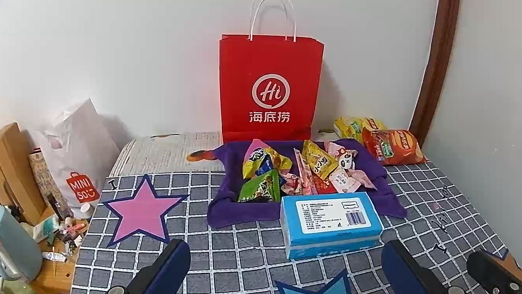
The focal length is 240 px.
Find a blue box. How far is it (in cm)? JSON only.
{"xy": [323, 224], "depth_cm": 35.7}
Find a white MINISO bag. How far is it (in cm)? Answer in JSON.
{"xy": [80, 151], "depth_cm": 42.6}
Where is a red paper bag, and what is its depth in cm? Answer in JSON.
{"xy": [269, 75], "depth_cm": 49.0}
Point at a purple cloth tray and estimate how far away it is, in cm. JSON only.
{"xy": [223, 212], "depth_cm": 39.6}
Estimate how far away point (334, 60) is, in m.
0.623
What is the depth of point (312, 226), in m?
0.352
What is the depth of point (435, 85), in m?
0.699
